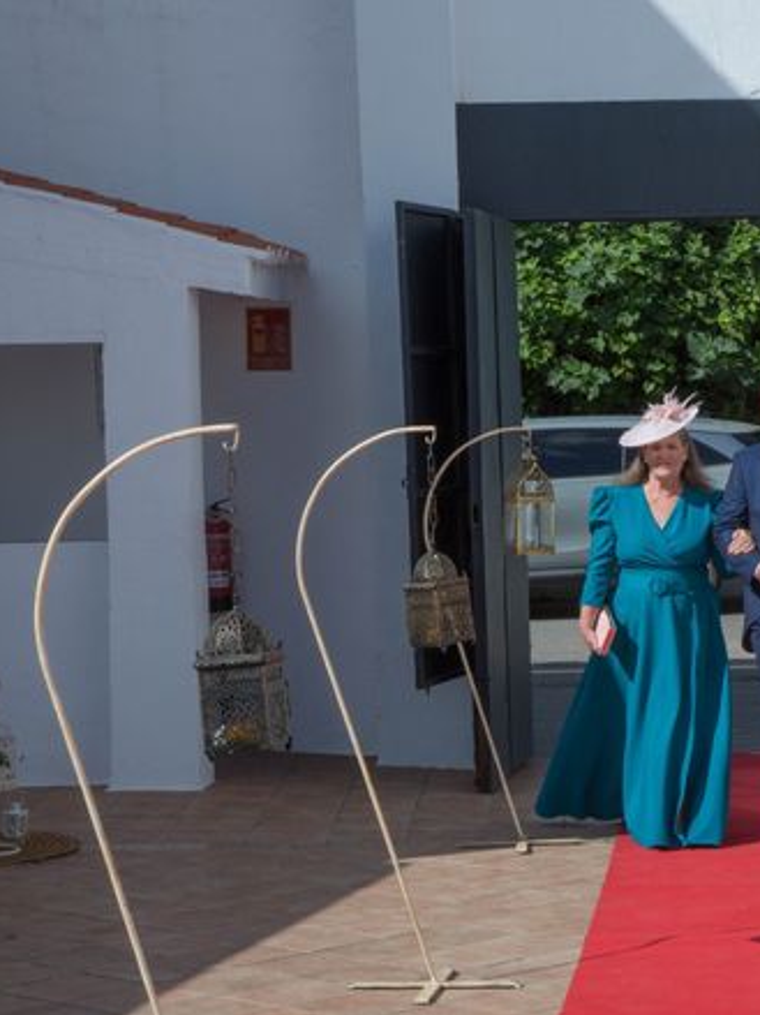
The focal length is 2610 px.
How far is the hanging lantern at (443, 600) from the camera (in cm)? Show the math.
Endpoints: (439, 551), (439, 648)
Actual size: about 36.9 cm
Apparent size = 648 - 551 = 97 px
Distance = focal length * actual size / apparent size = 2610 * 36.9 / 97 = 992.9 cm
